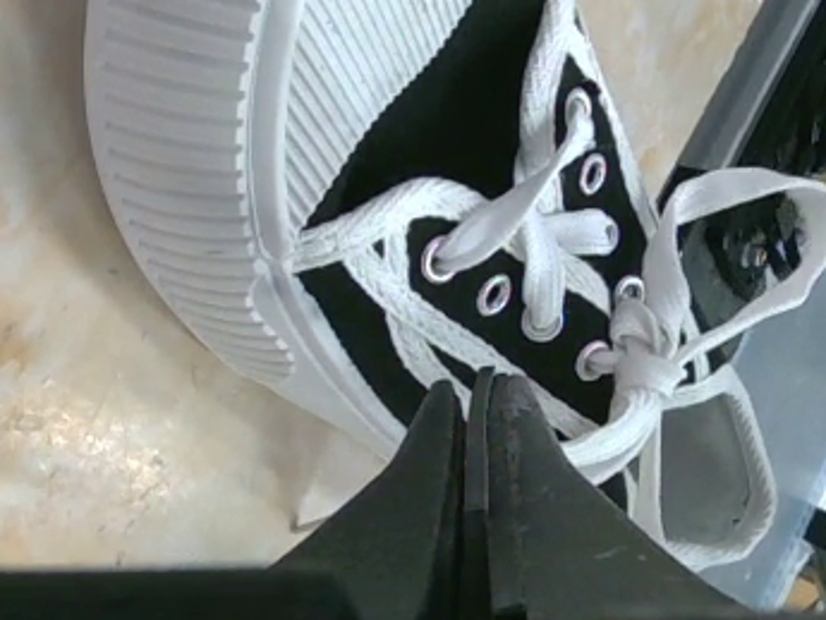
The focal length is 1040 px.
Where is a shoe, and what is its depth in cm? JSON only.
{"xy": [401, 231], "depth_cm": 18.0}
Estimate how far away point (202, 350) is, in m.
0.21
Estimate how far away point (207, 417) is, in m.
0.22
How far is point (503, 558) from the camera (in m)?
0.08
